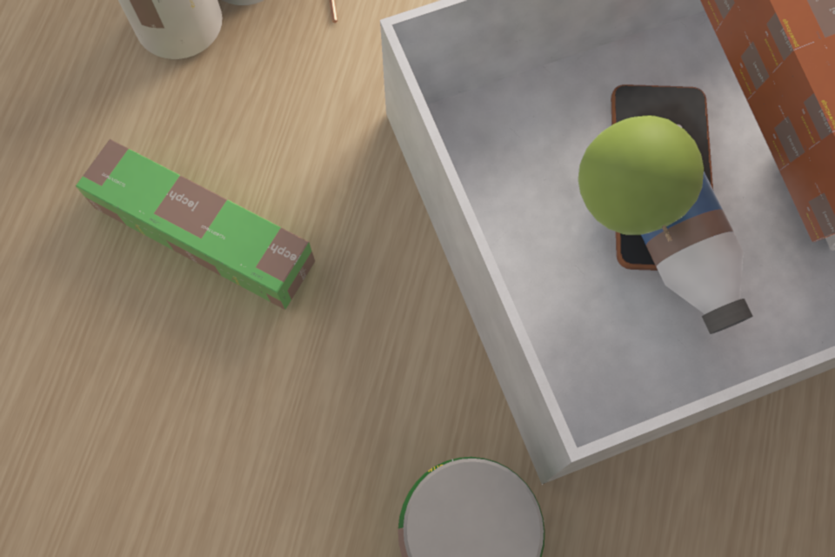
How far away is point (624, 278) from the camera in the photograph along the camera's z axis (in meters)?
0.633

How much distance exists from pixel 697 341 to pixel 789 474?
106 millimetres

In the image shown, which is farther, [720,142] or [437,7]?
[720,142]

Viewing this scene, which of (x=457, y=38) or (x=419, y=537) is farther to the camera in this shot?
(x=457, y=38)

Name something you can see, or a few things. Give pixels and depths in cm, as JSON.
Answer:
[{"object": "box", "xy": [197, 224], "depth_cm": 60.5}]

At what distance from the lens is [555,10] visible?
0.623 m

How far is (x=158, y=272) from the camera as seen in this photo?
0.637 metres

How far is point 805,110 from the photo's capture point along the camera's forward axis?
51.6 centimetres

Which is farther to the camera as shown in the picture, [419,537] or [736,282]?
[736,282]

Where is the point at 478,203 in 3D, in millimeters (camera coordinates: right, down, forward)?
(45, -56, 652)

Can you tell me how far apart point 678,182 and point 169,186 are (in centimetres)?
34.1

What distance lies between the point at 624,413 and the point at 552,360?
6.0cm

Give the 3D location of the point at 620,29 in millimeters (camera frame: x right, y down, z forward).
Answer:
(158, -193, 682)

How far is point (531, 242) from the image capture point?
0.642 m

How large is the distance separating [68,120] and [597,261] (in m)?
0.415

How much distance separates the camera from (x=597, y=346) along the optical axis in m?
0.617

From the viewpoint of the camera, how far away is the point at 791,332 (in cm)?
62.0

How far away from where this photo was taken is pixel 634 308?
0.626 meters
